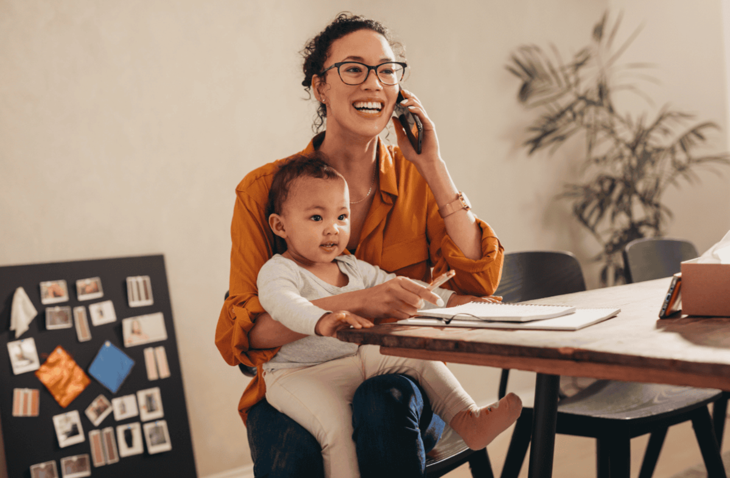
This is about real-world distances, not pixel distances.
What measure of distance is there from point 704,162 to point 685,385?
11.1 feet

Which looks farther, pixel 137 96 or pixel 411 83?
pixel 411 83

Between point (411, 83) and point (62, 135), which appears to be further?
point (411, 83)

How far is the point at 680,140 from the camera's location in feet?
11.0

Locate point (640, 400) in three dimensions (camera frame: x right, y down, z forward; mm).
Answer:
(769, 451, 1621)

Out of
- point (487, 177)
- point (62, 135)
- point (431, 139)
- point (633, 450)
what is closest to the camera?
point (431, 139)

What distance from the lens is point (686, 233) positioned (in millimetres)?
3613

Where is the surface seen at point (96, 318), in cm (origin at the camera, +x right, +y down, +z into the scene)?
(-101, 30, 219)

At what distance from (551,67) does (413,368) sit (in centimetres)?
276

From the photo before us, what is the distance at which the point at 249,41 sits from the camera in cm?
257

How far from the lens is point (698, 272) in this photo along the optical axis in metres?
0.97

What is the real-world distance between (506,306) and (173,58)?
1889 millimetres

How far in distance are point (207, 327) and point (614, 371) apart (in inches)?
79.7

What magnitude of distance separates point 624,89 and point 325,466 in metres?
3.52

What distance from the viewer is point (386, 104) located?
4.74 ft

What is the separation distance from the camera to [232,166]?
2.54 metres

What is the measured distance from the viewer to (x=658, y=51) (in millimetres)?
3664

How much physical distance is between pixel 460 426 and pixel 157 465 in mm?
1521

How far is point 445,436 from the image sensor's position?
1.39 meters

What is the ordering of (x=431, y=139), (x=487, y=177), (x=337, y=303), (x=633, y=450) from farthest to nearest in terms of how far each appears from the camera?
1. (x=487, y=177)
2. (x=633, y=450)
3. (x=431, y=139)
4. (x=337, y=303)

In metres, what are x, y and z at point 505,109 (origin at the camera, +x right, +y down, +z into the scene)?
(0.82, -0.75, 3.39)

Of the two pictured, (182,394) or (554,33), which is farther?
(554,33)

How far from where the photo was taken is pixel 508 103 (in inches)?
134
